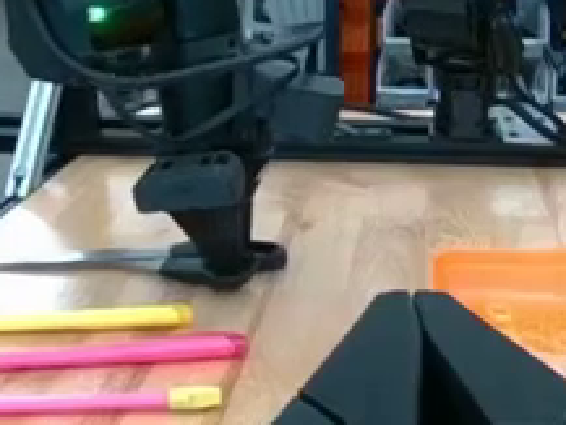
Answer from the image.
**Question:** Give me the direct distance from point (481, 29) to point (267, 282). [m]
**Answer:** 0.303 m

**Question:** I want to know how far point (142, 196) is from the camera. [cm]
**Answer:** 49.7 cm

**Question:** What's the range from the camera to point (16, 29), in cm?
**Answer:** 43.8 cm

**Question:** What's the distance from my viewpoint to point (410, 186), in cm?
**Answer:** 70.1 cm

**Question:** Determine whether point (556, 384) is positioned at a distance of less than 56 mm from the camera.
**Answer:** Nope

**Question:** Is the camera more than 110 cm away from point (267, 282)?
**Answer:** Nope

